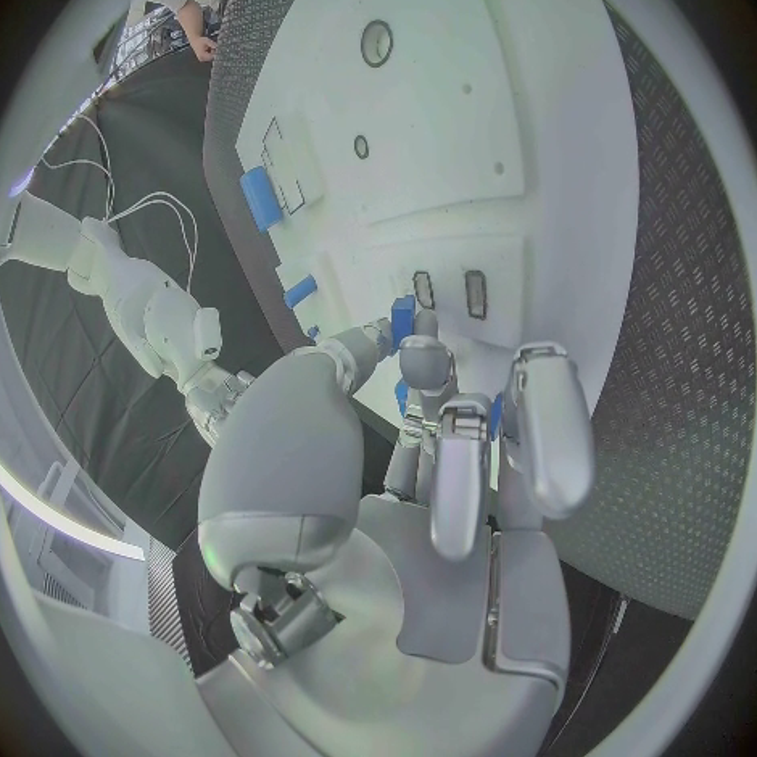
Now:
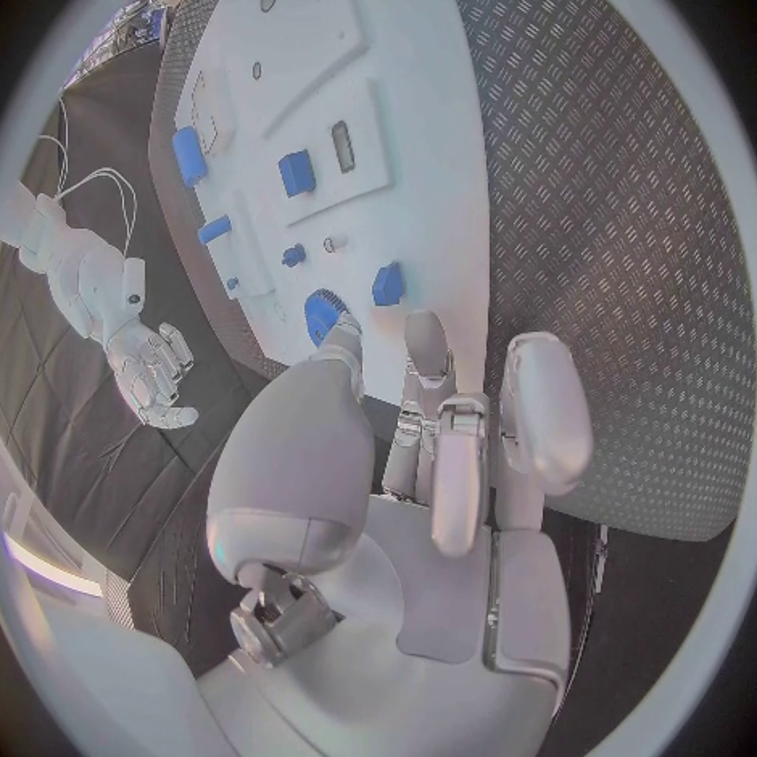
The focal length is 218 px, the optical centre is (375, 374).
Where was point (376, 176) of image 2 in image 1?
[506, 336]
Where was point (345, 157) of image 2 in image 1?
[476, 303]
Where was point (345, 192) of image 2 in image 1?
[468, 331]
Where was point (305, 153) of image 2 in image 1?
[427, 276]
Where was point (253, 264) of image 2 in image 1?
[341, 328]
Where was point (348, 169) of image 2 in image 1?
[477, 316]
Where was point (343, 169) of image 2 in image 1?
[471, 313]
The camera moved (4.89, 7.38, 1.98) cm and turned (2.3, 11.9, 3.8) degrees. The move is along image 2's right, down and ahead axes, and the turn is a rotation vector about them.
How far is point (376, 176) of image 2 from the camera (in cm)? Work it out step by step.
Match in image 1: (506, 336)
Lens distortion: too large to triangulate
Depth by eye ≈ 10.6 cm
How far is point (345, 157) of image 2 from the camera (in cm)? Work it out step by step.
Match in image 1: (476, 303)
Lens distortion: too large to triangulate
Depth by eye ≈ 10.6 cm
